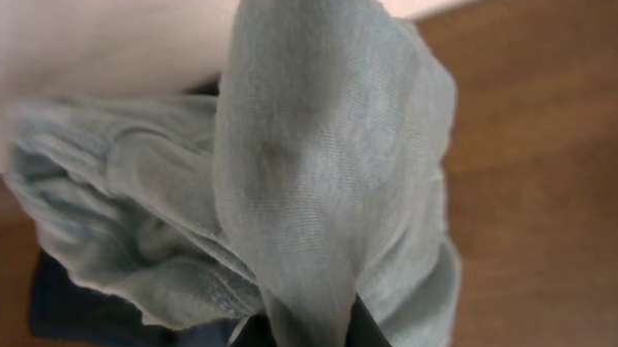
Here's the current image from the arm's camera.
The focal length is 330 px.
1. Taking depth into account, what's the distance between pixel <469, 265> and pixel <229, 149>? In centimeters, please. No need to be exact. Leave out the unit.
26
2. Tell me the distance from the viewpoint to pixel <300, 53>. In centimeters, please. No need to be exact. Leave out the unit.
8
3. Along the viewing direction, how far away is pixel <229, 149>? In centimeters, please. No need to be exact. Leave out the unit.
8
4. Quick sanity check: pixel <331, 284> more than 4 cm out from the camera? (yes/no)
yes
